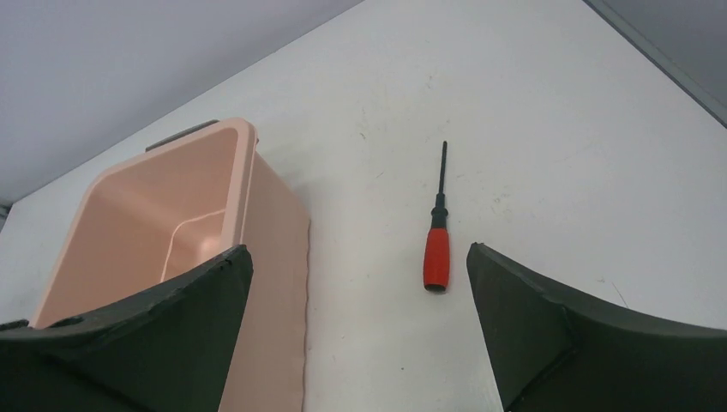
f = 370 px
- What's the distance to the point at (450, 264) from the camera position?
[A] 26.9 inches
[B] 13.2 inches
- [B] 13.2 inches
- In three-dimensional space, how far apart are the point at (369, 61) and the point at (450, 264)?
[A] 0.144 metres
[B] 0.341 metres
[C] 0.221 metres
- [B] 0.341 metres
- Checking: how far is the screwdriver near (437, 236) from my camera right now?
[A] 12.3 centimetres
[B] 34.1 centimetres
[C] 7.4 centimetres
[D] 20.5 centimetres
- [B] 34.1 centimetres
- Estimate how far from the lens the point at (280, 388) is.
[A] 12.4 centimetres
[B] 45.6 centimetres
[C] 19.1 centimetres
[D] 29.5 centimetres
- [D] 29.5 centimetres
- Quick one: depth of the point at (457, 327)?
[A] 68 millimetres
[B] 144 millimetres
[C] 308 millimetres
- [C] 308 millimetres
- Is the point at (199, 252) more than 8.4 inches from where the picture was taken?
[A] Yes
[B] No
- [A] Yes
